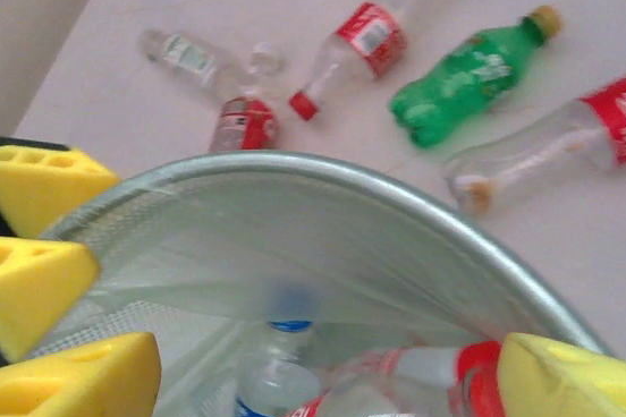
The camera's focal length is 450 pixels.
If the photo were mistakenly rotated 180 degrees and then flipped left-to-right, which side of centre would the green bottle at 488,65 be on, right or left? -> right
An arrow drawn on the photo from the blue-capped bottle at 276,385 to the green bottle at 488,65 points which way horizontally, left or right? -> right
